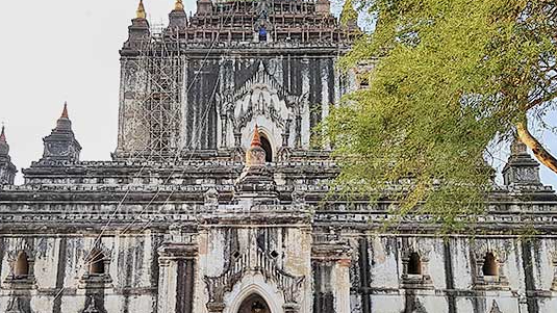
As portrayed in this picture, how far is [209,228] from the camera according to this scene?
1003 inches

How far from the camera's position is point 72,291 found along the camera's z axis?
93.4ft

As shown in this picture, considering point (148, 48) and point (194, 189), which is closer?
point (194, 189)

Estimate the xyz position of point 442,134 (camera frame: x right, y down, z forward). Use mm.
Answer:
(3062, -404, 13582)

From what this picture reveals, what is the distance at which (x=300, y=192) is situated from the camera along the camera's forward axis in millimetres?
29481

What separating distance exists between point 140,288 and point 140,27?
17232 millimetres

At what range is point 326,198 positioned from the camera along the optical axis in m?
17.3

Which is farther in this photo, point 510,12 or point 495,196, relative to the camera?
point 495,196

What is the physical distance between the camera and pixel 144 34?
40.1 m

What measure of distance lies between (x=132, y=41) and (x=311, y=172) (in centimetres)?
1310

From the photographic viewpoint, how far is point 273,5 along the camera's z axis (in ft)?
143

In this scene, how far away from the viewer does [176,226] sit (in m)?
28.4

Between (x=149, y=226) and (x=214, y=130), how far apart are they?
31.7 ft

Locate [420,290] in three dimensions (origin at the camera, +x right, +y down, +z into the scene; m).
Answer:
(5.55, 5.27, 28.35)

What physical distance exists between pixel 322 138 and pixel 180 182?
60.5 feet

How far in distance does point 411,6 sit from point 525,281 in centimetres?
1732

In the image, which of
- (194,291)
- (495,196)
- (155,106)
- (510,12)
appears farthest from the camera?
(155,106)

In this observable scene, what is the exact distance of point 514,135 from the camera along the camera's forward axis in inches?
568

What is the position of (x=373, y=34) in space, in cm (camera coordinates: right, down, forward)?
(207, -265, 1599)

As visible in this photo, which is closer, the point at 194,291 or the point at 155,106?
the point at 194,291

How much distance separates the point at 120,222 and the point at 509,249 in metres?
15.7

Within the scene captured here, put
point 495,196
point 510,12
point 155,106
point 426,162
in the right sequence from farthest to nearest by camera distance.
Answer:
1. point 155,106
2. point 495,196
3. point 426,162
4. point 510,12

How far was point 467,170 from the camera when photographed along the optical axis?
14920mm
